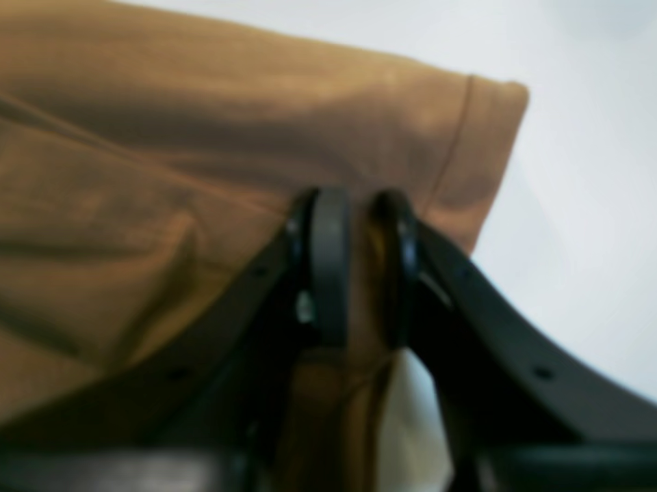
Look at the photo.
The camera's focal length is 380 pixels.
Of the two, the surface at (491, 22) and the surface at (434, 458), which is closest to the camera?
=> The surface at (434, 458), by the look of it.
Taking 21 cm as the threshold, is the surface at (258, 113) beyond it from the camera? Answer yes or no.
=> No
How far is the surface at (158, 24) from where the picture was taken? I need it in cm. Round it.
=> Looks like 12 cm.
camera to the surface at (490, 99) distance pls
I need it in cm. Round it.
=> 12 cm or so.
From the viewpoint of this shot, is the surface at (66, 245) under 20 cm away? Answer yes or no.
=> Yes
